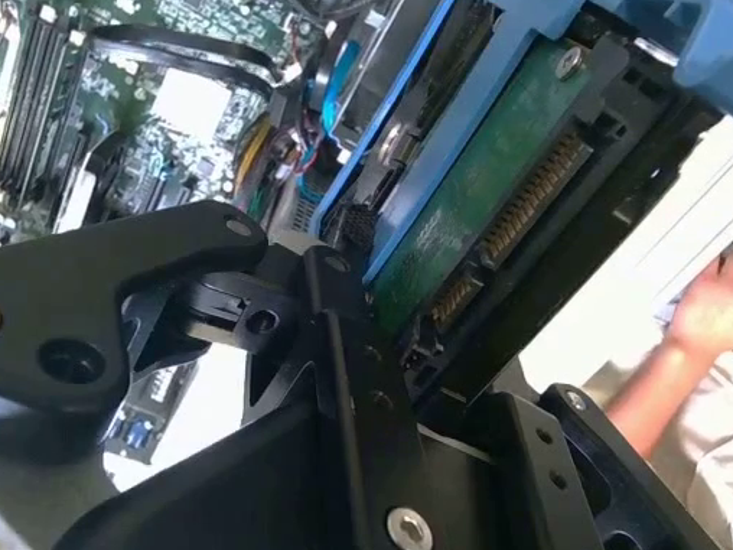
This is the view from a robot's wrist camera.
how far away is the spot at [91, 204] from the camera in this shot
Answer in a sentence.
It's about 392mm away.
how far away is the spot at [674, 409] from the camera in this shot
Answer in a sentence.
It's about 662mm away.
how far away is the spot at [104, 10] from the camera in this shot
Answer in a sentence.
It's about 380mm away.
